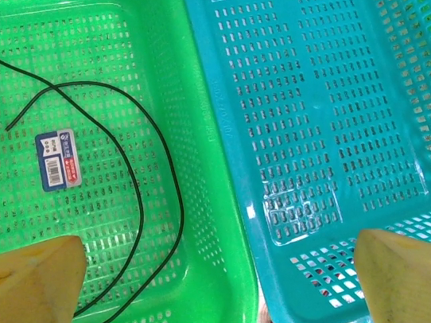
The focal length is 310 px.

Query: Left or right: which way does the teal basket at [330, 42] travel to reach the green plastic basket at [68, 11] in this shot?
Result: left
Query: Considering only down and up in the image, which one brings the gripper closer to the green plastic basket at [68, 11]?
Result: up
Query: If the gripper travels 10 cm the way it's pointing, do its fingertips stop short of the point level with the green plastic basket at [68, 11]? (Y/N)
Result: Y
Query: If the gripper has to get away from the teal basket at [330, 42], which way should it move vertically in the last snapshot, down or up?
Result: down
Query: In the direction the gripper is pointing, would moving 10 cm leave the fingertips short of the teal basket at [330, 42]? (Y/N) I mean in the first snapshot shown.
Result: Y
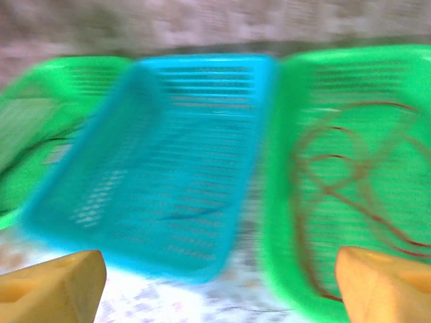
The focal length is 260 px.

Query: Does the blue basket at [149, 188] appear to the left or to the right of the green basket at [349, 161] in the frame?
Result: left
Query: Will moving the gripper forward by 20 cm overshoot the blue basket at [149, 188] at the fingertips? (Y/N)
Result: N
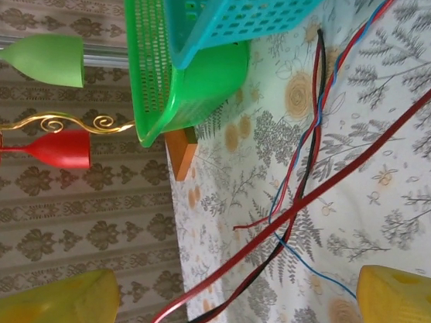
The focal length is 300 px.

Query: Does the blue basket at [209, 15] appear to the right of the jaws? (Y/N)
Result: N
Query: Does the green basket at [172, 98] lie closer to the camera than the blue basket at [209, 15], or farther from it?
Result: farther
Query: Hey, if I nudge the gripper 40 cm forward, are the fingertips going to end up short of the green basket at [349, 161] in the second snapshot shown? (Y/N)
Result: N
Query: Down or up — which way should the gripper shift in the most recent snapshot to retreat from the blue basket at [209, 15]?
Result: down
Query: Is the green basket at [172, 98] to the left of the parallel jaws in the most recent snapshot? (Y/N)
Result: Y
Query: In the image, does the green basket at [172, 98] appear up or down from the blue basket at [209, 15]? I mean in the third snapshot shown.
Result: down
